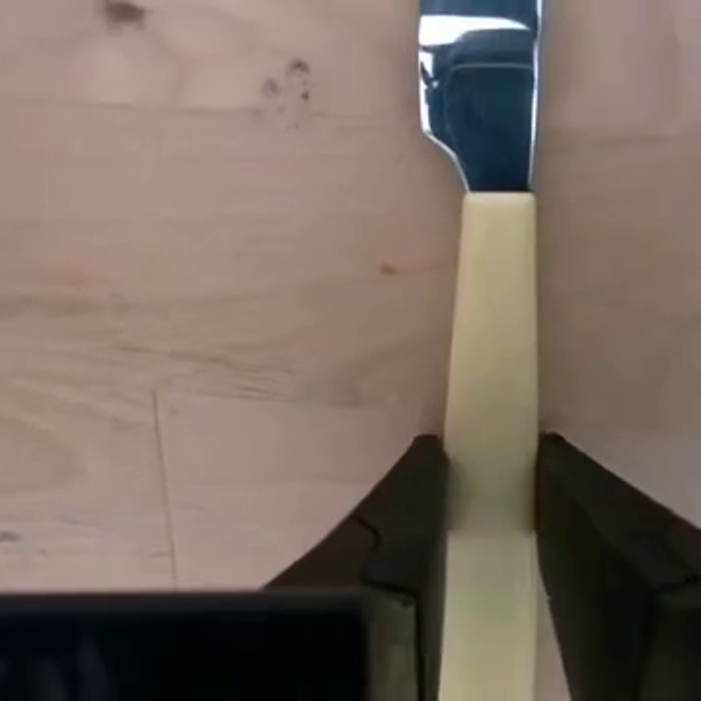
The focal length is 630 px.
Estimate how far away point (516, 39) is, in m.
0.083
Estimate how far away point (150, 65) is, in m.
0.088
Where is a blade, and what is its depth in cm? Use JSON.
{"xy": [479, 32], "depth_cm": 8.3}
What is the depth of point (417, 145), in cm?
8.9
